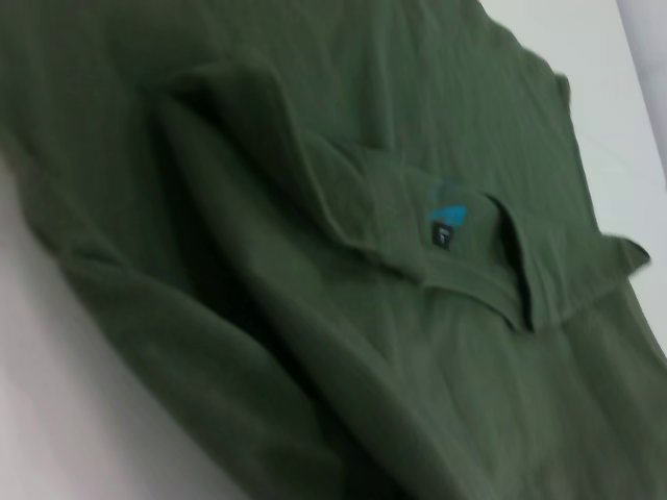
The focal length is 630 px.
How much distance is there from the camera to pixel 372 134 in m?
0.340

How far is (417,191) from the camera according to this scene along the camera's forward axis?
35.5 centimetres

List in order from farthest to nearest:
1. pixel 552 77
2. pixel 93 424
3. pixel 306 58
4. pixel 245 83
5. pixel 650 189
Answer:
pixel 650 189, pixel 552 77, pixel 306 58, pixel 245 83, pixel 93 424

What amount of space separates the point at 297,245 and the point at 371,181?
0.073 meters

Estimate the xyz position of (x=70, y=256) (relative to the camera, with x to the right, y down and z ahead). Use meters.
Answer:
(-0.078, 0.001, 0.196)

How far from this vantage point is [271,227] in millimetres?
253

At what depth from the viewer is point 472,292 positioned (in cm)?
36.7

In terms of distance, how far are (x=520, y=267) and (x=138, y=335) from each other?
0.944ft

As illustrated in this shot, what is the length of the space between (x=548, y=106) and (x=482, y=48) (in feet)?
0.370

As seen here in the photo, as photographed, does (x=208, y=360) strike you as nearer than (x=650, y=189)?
Yes

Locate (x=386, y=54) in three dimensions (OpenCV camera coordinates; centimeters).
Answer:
(3.5, -11.7, 37.2)

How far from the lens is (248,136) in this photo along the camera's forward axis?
0.255 m

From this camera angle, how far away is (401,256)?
1.046 feet

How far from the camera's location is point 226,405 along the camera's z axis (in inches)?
8.38

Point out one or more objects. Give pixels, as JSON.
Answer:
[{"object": "shirt", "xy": [313, 313]}]

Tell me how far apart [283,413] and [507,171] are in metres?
0.295

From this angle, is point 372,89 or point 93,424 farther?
point 372,89

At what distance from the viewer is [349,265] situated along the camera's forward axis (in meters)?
0.291
